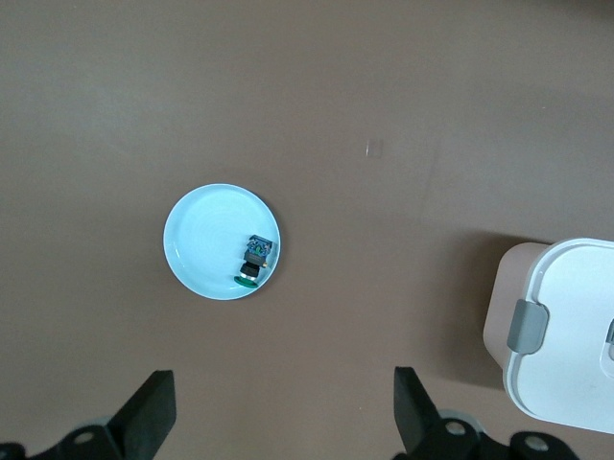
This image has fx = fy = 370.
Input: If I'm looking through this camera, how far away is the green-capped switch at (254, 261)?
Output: 22.6 inches
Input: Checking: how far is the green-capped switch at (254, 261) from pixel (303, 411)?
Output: 11.0 inches
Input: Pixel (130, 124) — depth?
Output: 22.9 inches
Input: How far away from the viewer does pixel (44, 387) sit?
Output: 25.3 inches
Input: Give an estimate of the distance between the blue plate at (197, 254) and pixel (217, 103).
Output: 9.4 inches
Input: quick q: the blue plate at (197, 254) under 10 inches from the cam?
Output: no
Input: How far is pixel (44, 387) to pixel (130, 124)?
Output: 18.9 inches
